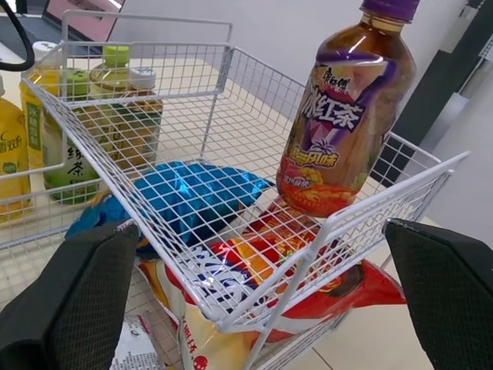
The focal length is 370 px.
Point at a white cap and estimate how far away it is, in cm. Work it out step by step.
Pixel: (142, 74)
Edges: (130, 78), (155, 78)
Apparent size = 155 − 130 = 25 px
Physical size ≈ 2.7 cm
Distance = focal length × physical size ÷ apparent size = 370 × 2.7 ÷ 25 = 40.0 cm
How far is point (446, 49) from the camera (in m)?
0.66
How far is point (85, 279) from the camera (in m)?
0.07
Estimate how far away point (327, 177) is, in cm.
24.5
